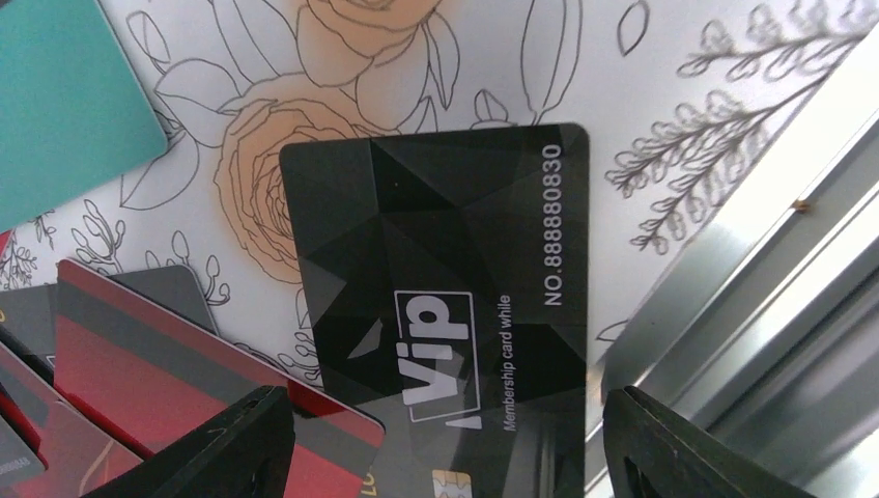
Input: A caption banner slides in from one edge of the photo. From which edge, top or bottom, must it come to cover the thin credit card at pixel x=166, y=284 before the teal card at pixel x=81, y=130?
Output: Bottom.
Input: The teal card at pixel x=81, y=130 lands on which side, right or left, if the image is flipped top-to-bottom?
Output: Left.
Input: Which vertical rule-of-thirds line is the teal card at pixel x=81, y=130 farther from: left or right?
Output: Right.
